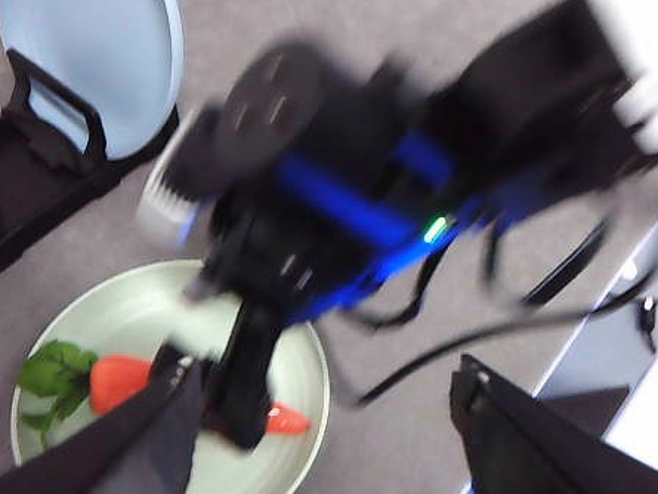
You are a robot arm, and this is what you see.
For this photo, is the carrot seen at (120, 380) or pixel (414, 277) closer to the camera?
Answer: carrot seen at (120, 380)
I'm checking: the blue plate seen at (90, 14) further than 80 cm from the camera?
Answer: No.
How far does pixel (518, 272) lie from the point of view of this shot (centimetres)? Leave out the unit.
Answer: 52.7
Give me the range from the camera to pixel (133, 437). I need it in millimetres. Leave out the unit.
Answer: 97
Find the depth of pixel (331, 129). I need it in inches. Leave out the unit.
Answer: 9.0
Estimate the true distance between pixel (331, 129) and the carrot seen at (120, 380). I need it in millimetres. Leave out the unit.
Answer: 274
